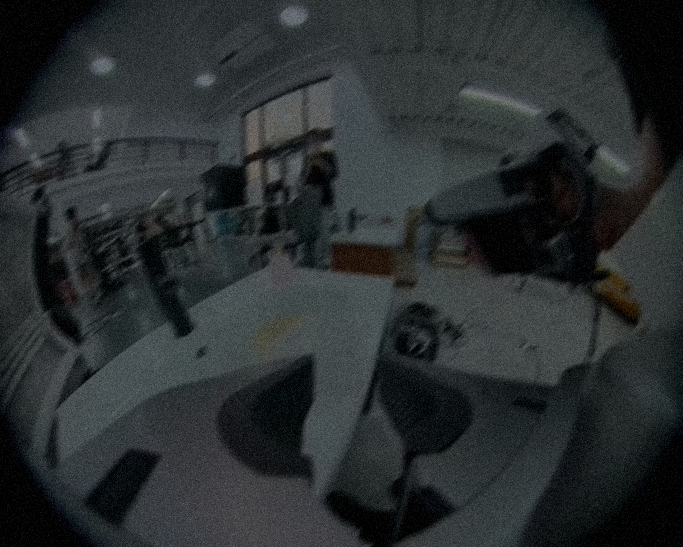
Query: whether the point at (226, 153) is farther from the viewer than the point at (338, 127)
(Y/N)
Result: Y
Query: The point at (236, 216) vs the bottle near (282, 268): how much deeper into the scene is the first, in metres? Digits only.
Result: 4.05
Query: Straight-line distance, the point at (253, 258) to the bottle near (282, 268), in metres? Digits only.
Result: 2.12
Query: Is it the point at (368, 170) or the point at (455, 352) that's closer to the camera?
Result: point at (455, 352)
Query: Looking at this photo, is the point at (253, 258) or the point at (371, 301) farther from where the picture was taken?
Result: point at (253, 258)
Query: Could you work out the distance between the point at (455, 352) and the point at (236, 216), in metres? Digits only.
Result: 6.04
